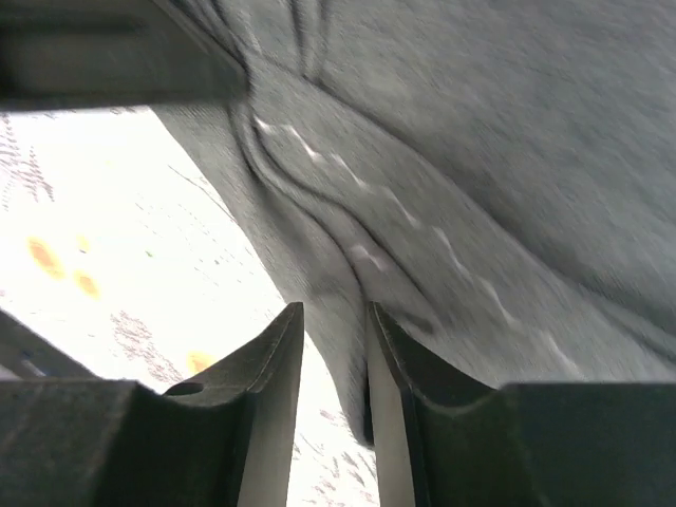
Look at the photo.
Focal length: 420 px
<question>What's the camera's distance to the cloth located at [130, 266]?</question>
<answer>About 25 centimetres.</answer>
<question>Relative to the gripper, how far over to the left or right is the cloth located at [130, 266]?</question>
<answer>Left by 13 centimetres.</answer>
